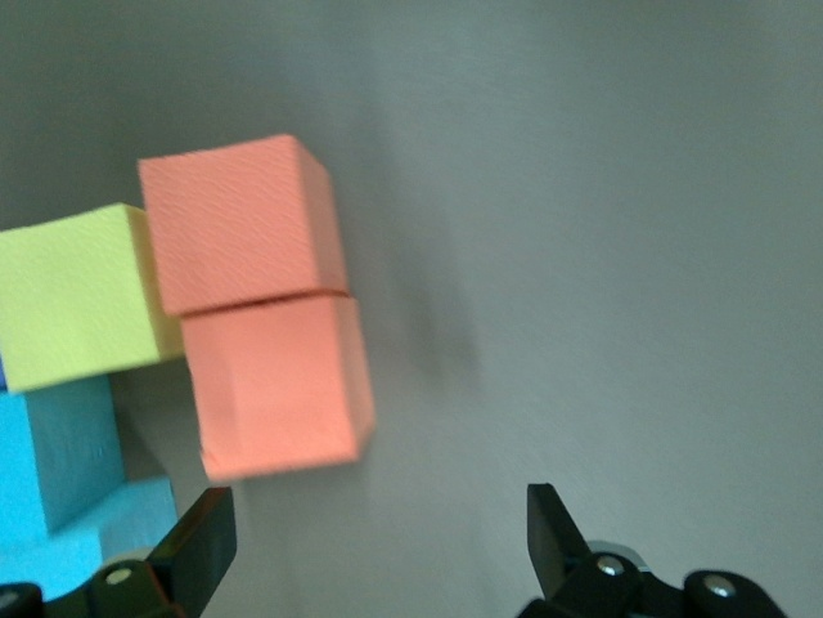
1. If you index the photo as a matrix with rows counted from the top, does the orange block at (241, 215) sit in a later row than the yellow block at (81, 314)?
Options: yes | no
no
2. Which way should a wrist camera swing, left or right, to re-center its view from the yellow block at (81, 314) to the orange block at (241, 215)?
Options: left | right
right
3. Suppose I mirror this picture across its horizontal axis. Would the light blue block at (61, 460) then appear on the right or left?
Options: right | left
left
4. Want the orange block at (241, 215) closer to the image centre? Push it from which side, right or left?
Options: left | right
left
